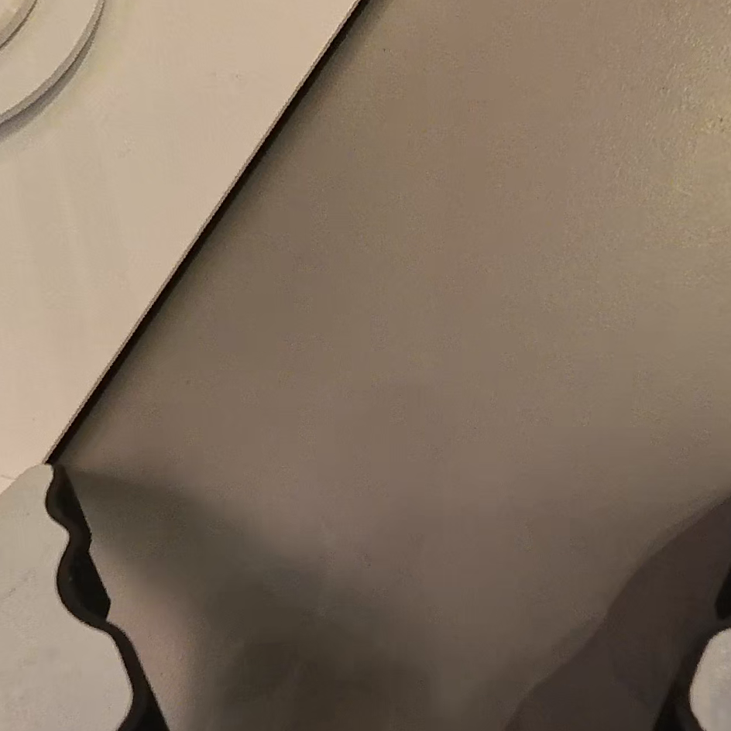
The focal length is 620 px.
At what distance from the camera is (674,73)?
5.87 inches

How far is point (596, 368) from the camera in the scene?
0.435 ft

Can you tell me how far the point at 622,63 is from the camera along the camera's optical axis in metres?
0.151

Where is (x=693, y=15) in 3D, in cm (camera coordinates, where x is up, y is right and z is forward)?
(7.5, 7.4, 15.3)

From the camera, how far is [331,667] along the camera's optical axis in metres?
0.120

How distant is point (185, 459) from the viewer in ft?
0.441

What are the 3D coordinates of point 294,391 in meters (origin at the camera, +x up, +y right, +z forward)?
(-0.007, -0.014, 0.137)

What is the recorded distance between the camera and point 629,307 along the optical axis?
136 mm

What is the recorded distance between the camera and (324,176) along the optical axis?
0.149 meters

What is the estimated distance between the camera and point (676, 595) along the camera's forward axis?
11.8 cm

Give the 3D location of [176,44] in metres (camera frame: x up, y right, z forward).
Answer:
(0.066, -0.040, 0.155)

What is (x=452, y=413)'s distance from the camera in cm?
13.2
